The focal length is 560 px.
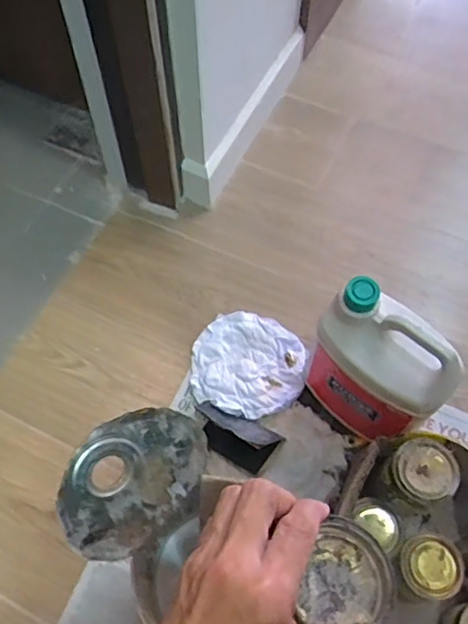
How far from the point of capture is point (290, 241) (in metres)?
1.002

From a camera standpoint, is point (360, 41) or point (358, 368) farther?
point (360, 41)

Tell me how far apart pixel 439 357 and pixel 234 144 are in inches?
22.73

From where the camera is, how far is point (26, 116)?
115.9 cm

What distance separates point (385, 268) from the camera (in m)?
0.971

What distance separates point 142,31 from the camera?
28.31 inches

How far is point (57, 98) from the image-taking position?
1.199 m

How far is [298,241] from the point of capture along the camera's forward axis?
100.2cm

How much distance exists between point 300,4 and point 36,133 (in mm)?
575

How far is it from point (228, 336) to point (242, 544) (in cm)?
60.6

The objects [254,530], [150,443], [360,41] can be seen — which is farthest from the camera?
[360,41]

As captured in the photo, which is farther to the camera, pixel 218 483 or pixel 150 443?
pixel 218 483

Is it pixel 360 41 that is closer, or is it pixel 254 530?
pixel 254 530

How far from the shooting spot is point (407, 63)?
4.015 ft

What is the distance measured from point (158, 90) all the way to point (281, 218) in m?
0.334

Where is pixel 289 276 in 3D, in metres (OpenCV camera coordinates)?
(0.097, -0.062, 0.962)

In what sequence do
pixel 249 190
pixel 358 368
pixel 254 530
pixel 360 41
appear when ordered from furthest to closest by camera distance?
pixel 360 41, pixel 249 190, pixel 358 368, pixel 254 530

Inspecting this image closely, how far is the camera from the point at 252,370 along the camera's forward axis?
0.846 meters

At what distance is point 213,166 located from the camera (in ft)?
3.243

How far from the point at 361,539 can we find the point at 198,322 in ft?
2.043

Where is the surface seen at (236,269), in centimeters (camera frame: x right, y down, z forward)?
(0.5, -7.3, 96.5)

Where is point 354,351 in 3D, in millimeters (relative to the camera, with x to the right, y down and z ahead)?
(146, 48, 677)

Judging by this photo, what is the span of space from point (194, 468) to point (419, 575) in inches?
12.14
